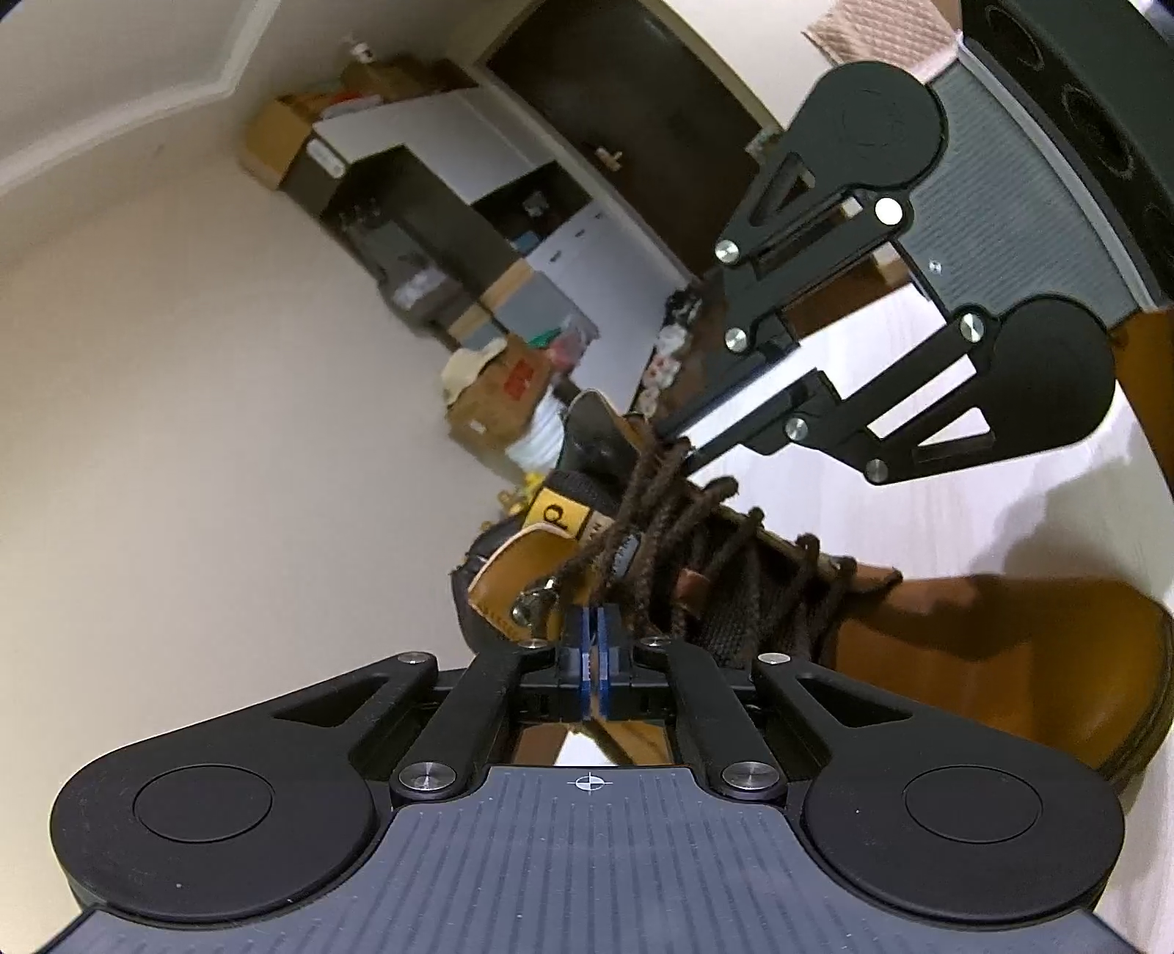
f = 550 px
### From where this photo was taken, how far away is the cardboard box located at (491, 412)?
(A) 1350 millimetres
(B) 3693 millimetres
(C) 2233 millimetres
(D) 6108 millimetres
C

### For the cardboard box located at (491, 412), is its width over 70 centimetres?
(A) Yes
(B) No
B

